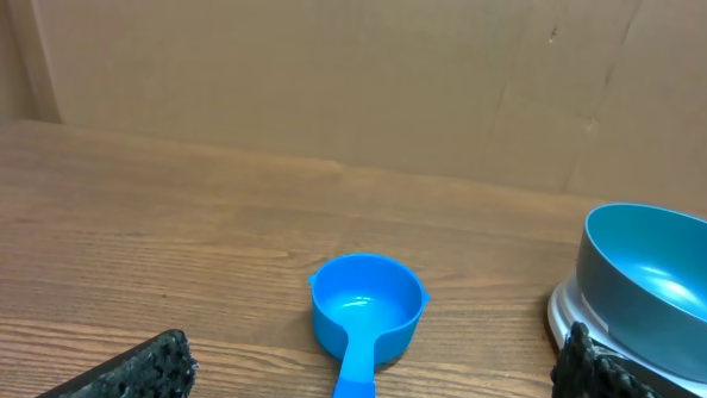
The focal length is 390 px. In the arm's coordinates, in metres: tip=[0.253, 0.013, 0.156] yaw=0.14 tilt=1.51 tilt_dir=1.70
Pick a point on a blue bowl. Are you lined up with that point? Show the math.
Blue bowl: at (673, 290)
Going straight down, the gripper lands: below the image
Offset right in the image ≈ 0.296 m
Offset up in the image ≈ 0.214 m
Image right, in the arm's axes = (cos(yaw), sin(yaw)) = (cos(0.14), sin(0.14)) = (0.990, 0.140)
Image up, in the arm's axes = (-sin(yaw), cos(yaw)) = (-0.140, 0.990)
Move = offset right × image right + offset up × image up = 0.296 × (0.990, 0.140) + 0.214 × (-0.140, 0.990) = (0.263, 0.253) m
New position = tip + move = (0.253, 0.013) + (0.263, 0.253) = (0.516, 0.266) m
Length of the move = √(0.263² + 0.253²) = 0.365 m
Lined up (within 0.02 m)? 0.365 ≥ 0.02, so no
